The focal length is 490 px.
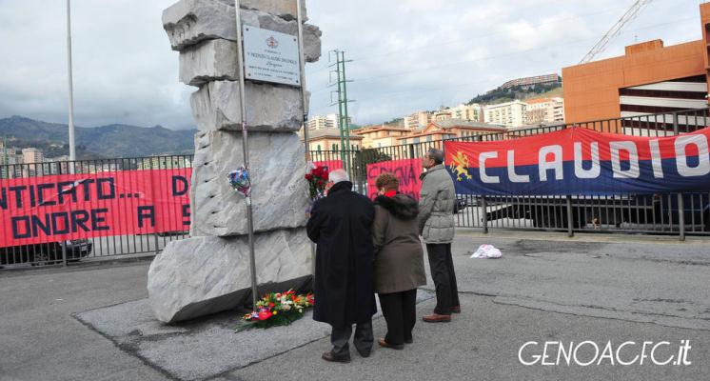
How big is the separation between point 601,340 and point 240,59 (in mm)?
4706

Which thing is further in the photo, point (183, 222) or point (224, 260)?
point (183, 222)

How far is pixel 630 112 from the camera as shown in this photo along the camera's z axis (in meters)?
26.9

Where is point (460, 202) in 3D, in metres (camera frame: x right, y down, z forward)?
(2.82, 0.32, 13.08)

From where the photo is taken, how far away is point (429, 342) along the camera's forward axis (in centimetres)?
461

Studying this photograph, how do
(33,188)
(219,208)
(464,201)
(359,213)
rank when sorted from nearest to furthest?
(359,213), (219,208), (33,188), (464,201)

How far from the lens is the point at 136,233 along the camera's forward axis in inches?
430

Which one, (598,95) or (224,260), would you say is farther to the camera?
(598,95)

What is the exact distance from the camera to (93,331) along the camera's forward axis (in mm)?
5562

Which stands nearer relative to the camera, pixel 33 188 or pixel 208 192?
pixel 208 192

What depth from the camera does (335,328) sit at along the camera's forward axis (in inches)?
167

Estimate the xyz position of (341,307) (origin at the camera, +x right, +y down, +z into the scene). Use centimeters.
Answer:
(-12, 101, 421)

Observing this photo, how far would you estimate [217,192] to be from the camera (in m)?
5.74

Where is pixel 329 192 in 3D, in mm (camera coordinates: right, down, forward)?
(-233, 22, 4496)

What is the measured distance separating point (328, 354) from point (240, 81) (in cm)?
319

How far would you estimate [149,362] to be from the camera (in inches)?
176

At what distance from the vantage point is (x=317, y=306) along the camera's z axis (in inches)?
173

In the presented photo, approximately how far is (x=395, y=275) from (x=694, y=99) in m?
25.4

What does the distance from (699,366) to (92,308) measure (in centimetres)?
692

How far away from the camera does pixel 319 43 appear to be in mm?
6852

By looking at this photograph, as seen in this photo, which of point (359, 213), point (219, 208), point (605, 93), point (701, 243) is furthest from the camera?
point (605, 93)

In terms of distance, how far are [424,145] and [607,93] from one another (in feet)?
61.8

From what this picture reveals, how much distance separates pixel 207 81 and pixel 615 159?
787 cm
